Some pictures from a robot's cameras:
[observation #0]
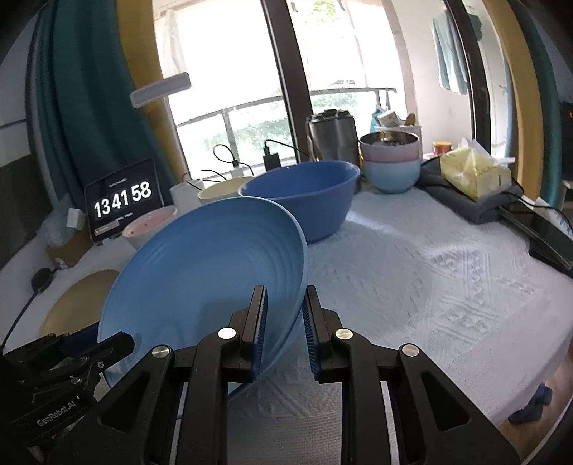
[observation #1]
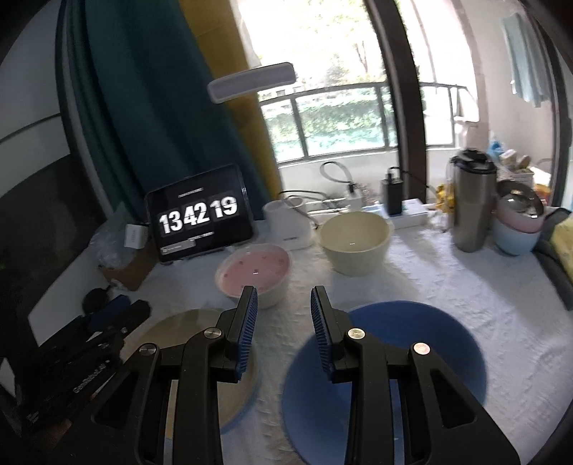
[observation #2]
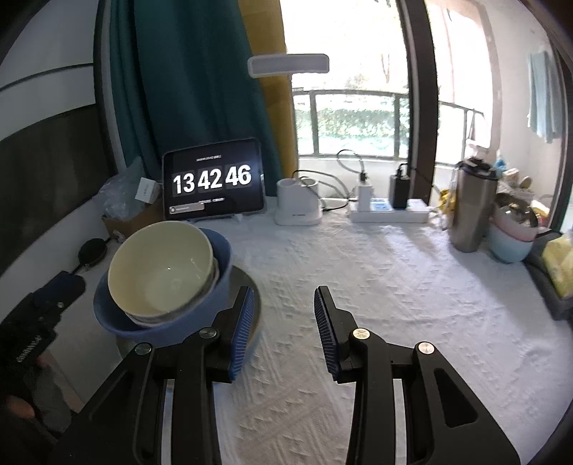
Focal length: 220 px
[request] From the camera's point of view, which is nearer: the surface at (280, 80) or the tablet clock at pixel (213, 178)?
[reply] the surface at (280, 80)
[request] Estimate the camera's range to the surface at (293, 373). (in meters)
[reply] 0.196 m
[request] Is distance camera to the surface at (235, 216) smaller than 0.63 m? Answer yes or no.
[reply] yes
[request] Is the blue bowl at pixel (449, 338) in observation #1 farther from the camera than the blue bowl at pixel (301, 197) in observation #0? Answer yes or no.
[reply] no
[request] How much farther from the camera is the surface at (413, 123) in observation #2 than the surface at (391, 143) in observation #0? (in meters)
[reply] 0.100 m
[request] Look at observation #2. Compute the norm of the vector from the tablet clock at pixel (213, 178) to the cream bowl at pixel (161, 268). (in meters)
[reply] 0.309 m
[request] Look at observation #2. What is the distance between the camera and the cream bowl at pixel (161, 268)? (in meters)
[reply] 0.219 m
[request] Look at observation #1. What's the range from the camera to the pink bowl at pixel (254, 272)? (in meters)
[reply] 0.373 m
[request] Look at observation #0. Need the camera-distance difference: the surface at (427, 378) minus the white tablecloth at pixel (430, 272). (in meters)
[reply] -0.141 m
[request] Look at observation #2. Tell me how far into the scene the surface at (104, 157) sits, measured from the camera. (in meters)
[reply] 0.416 m
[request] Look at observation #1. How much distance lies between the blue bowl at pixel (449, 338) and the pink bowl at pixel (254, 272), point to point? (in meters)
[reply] 0.308 m
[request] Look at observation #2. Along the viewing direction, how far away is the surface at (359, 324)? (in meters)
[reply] 0.239 m
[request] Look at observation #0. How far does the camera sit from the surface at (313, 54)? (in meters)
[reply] 1.596 m
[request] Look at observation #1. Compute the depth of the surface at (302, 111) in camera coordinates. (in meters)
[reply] 1.716 m
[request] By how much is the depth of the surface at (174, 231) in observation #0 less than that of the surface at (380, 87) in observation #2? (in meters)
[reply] 1.283 m
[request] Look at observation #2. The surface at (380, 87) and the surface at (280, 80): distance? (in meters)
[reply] 1.701 m
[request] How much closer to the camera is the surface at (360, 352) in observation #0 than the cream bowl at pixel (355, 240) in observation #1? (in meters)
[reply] 0.312 m
